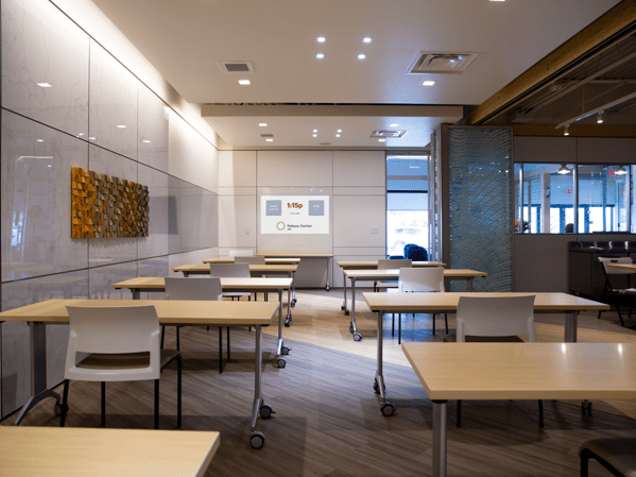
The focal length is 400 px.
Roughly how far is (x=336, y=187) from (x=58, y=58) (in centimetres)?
667

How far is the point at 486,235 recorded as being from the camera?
7213 mm

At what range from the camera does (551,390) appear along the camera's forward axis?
1119mm

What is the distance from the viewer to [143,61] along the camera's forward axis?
5.16 m

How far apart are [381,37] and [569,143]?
5646 mm

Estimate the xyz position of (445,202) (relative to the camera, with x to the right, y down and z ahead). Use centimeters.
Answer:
(229, -65, 719)

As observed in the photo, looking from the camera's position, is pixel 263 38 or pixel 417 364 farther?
pixel 263 38

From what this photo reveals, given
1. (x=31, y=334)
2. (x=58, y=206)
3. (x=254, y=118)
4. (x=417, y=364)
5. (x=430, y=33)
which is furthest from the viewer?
(x=254, y=118)

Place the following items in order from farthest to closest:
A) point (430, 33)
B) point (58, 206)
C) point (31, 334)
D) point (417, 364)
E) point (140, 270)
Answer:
point (140, 270)
point (430, 33)
point (58, 206)
point (31, 334)
point (417, 364)

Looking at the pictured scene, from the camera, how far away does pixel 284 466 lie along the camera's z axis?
2.12 metres

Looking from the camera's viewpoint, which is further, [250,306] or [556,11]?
[556,11]

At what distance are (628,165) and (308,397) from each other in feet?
27.4

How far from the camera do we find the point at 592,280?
7048 mm

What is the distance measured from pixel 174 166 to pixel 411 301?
15.9ft

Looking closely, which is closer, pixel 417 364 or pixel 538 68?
pixel 417 364

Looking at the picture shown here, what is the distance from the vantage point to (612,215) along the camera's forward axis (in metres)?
7.93

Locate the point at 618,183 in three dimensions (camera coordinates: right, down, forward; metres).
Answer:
(5.99, -1.10, 7.94)

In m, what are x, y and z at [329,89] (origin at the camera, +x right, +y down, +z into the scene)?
(0.17, -2.13, 5.76)

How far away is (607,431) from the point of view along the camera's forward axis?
8.15 ft

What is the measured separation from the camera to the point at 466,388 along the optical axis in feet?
3.67

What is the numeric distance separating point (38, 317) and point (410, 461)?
2.22 meters

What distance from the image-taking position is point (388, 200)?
10.2 metres

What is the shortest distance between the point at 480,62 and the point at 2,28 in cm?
467
